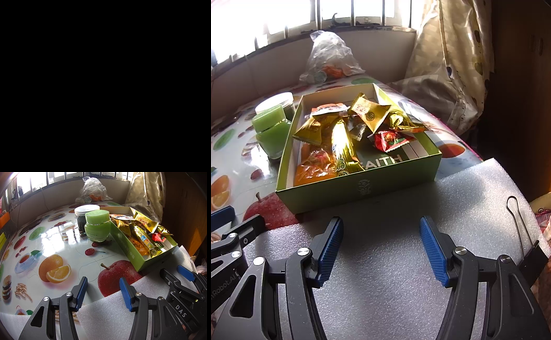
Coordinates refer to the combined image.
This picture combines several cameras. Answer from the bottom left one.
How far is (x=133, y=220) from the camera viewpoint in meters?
0.192

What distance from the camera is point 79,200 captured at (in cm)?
39.6

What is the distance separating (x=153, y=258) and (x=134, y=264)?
3.9cm

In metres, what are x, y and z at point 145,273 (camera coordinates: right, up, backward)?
(0.080, -0.028, -0.133)

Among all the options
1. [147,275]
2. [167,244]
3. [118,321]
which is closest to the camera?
[118,321]

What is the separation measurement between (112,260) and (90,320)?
110 millimetres

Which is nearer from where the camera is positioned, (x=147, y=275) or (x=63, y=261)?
(x=147, y=275)

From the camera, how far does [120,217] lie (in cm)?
19.8

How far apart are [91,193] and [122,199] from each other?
386 millimetres

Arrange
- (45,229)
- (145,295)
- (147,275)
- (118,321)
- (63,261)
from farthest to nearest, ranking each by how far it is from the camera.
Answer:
(45,229) → (63,261) → (147,275) → (145,295) → (118,321)

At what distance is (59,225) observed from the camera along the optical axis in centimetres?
24.3

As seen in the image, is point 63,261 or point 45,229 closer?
point 63,261

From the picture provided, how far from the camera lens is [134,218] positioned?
20.4 cm

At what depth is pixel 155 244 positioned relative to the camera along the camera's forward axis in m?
0.180

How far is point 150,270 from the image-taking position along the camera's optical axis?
0.450 feet

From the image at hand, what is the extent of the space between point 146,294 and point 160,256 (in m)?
0.080

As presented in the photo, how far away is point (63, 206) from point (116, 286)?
0.575 meters

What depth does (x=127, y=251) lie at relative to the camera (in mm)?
147

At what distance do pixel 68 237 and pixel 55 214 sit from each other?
0.288 metres

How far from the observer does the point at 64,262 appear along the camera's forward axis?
0.146 metres

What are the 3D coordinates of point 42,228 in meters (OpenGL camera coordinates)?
(-0.249, 0.124, -0.239)

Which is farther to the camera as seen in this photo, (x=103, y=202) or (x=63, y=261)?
(x=103, y=202)

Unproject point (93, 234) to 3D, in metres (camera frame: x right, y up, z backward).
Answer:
(-0.019, 0.050, -0.162)
